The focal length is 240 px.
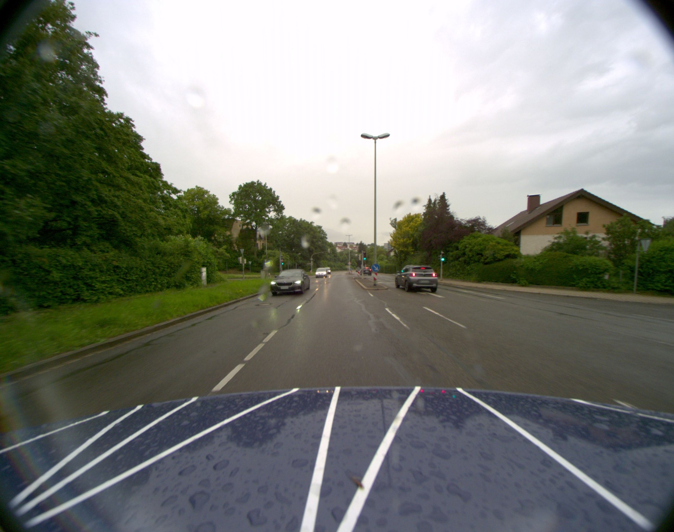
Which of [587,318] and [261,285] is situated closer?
[587,318]

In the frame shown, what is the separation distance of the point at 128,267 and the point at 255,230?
2079 inches

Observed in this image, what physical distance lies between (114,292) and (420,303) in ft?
43.7

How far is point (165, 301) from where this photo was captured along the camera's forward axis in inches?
322

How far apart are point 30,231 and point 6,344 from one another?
8.29 feet

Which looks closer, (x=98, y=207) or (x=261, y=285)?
(x=98, y=207)

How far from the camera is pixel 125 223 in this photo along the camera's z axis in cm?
1209

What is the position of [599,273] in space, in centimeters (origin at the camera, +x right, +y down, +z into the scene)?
(1492, 27, 1351)

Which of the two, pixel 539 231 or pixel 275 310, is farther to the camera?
pixel 539 231

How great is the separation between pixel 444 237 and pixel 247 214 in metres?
44.4

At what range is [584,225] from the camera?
24.3 meters

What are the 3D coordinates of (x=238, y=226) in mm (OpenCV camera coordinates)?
(-27877, -11780, 66077)

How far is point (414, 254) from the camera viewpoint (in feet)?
136

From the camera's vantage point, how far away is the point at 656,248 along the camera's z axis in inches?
507

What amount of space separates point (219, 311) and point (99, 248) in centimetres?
657

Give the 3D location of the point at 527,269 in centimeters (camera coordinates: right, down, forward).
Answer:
(1318, 5, 1646)

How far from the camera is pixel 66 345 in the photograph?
15.0ft

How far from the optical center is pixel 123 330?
18.6ft

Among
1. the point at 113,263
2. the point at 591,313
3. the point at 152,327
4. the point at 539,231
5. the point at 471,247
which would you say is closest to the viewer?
the point at 152,327

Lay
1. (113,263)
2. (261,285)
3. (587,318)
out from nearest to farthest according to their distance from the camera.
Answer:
1. (587,318)
2. (113,263)
3. (261,285)

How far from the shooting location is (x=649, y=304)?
1128 cm

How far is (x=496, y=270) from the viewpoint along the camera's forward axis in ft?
60.9

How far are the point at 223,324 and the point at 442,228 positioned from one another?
25.6 m
